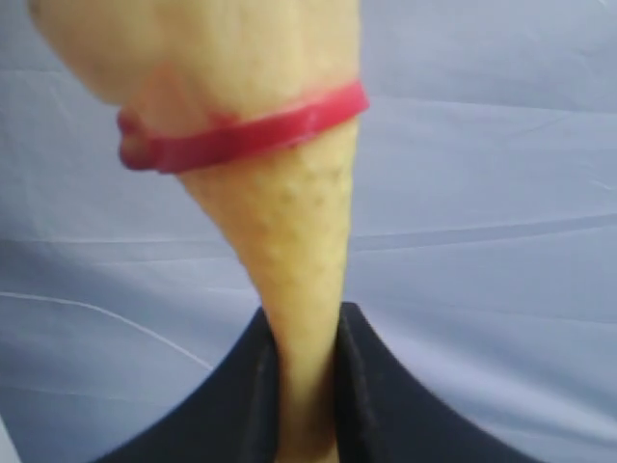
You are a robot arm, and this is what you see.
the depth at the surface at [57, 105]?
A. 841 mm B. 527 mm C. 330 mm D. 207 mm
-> B.
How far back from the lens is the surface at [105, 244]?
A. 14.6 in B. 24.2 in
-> B.
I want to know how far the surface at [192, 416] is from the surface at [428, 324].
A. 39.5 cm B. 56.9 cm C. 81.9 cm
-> B.
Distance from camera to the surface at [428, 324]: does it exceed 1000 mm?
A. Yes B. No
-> B.
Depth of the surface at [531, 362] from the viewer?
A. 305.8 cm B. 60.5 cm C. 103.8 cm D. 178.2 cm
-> B.
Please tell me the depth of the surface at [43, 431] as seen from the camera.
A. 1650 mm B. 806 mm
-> B.
